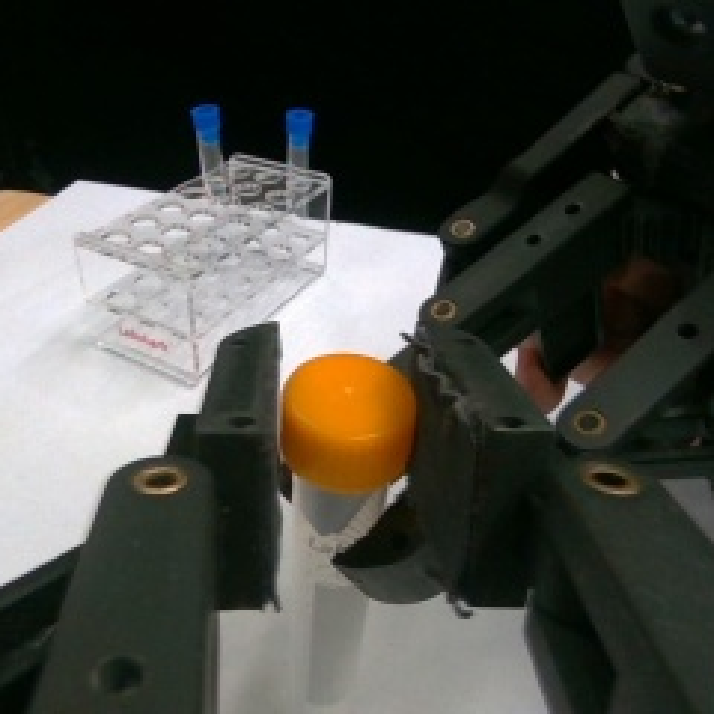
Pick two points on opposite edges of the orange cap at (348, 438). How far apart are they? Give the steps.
Actual span ≈ 2.0 cm
Endpoints: (348, 355), (348, 492)
Span in the image = 492 - 355 = 137 px
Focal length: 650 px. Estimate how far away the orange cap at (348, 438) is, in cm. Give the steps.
Depth = focal length × actual span / span in the image = 650 × 2.0 / 137 = 9.5 cm
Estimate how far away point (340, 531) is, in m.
0.112
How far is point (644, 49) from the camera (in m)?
0.128
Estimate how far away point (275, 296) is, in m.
0.441
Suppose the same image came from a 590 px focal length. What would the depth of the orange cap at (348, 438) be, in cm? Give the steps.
Depth = focal length × actual span / span in the image = 590 × 2.0 / 137 = 8.6 cm
